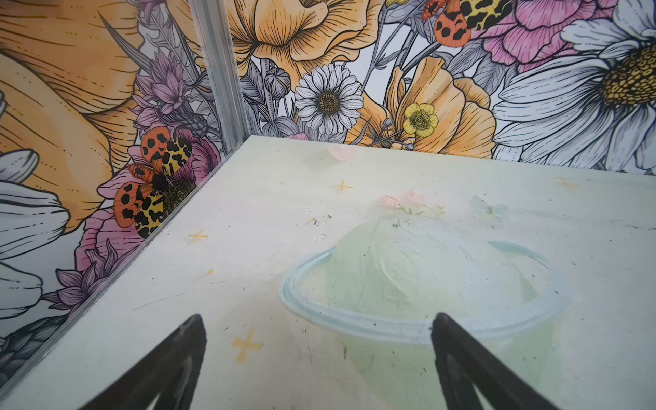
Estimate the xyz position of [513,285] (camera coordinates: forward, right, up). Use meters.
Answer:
(0.221, 0.186, -0.079)

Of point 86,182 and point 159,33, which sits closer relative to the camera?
point 86,182

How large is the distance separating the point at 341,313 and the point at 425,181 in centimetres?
23.2

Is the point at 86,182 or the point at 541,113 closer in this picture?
the point at 86,182

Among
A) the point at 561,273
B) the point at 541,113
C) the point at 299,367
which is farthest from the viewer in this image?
the point at 541,113

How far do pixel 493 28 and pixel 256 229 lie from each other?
1.350ft

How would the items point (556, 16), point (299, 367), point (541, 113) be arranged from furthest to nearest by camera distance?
point (541, 113) → point (556, 16) → point (299, 367)

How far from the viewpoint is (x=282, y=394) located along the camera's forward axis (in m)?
0.16

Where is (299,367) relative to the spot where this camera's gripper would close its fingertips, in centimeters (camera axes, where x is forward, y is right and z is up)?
(7.9, -1.5, -6.8)

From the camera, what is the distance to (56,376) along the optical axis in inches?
6.66

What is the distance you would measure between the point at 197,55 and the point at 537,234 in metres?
0.53

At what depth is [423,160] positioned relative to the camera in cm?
38.8

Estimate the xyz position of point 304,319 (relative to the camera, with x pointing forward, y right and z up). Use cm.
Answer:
(19.9, -1.4, -9.8)

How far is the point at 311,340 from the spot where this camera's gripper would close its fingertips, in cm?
10.9

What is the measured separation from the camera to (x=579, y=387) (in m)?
0.16

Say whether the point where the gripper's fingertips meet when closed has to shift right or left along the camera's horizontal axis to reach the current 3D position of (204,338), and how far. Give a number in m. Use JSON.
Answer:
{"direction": "left", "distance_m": 0.046}

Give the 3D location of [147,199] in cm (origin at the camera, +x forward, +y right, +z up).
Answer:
(31.9, -23.9, -0.2)

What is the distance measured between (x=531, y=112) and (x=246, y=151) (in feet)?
1.56

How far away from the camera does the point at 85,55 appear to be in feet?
0.76

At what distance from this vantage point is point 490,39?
12.91 inches

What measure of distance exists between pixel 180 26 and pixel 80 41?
0.483 ft

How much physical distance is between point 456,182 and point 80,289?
0.49 meters

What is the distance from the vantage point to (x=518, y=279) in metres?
0.23

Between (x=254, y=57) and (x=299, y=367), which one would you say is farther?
(x=254, y=57)

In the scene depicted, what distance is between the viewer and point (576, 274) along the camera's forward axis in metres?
0.23

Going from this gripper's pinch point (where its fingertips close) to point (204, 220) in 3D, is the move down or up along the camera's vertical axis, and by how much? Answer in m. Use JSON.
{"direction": "up", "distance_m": 0.025}

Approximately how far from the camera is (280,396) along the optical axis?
0.527 feet
